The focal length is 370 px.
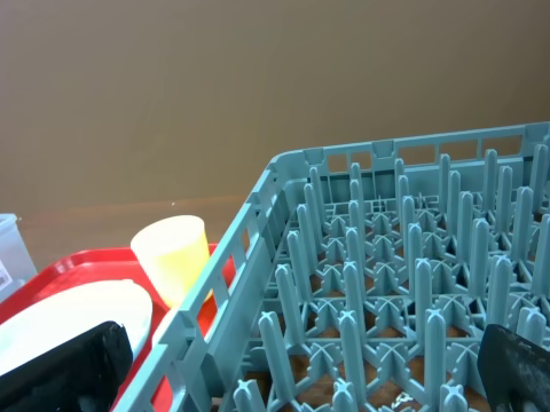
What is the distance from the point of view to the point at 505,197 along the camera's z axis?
391 millimetres

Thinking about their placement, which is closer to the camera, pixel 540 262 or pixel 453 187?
pixel 540 262

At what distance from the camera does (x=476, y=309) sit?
313 mm

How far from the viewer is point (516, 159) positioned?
452 millimetres

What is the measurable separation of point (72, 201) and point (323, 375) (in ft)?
2.31

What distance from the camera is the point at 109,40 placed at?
0.63 m

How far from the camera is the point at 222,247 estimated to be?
31.6 centimetres

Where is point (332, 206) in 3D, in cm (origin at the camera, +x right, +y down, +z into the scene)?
(8.1, 0.1, 51.4)

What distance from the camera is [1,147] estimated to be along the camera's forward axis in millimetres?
784

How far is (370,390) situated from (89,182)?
0.69 m

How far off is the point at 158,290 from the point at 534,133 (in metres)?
0.48

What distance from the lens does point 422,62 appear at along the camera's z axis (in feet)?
1.73

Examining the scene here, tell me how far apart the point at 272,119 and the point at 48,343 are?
0.43 m

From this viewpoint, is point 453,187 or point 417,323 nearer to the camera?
point 417,323

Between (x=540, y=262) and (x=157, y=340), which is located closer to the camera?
(x=157, y=340)

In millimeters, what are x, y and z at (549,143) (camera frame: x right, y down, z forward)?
(337, -77, 429)

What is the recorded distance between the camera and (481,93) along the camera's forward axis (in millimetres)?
527
